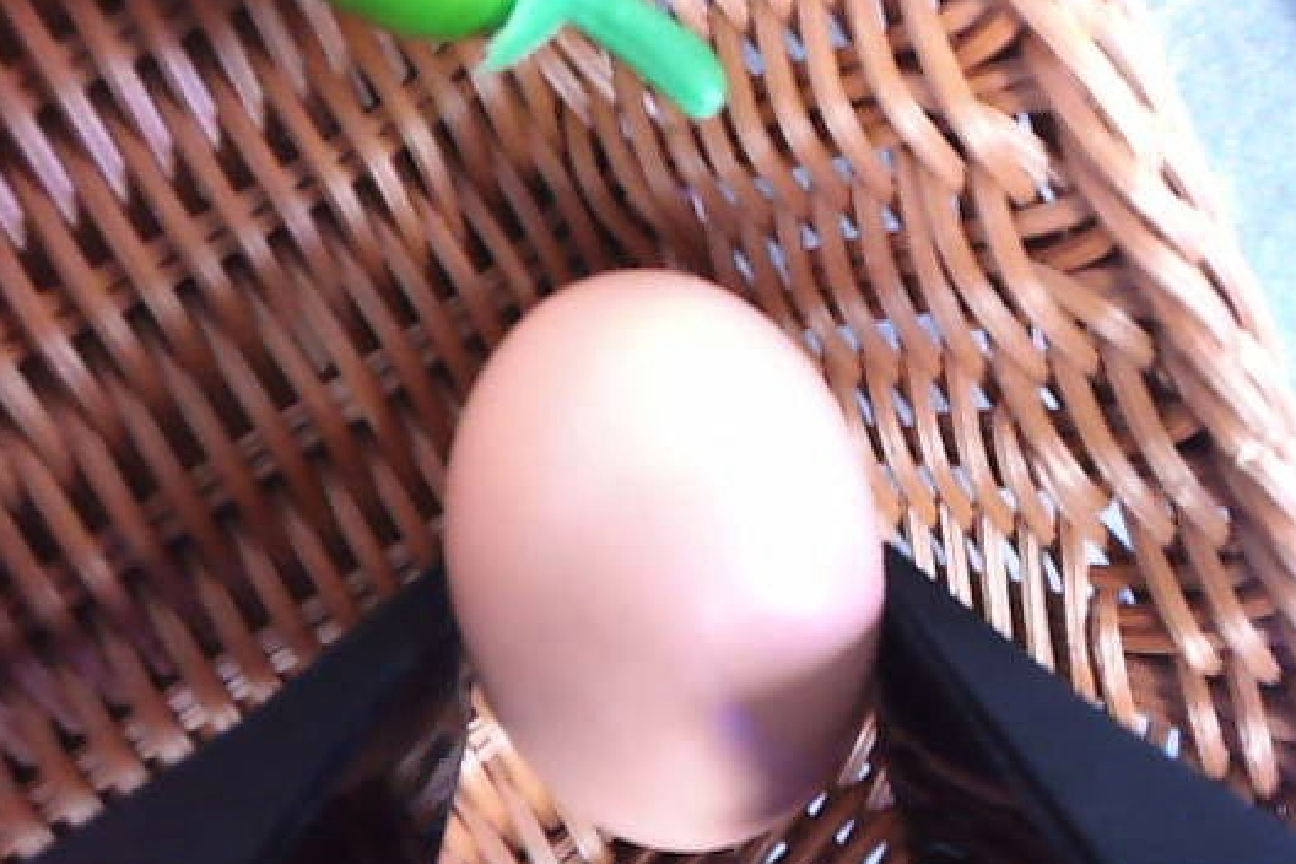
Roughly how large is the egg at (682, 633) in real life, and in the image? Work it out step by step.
Real size ≈ 5.1 cm
Edges: (598, 279), (733, 843)
Size in the image = √((733 − 598)² + (843 − 279)²) = 580 px
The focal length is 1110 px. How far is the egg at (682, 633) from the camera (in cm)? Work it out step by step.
Distance from the camera = focal length × real size / size in the image = 1110 × 5.1 / 580 = 9.8 cm
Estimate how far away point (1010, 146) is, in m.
0.106
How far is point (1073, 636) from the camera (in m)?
0.131
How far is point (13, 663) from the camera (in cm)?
11.6
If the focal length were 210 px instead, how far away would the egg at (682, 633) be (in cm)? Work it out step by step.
Distance from the camera = focal length × real size / size in the image = 210 × 5.1 / 580 = 1.8 cm
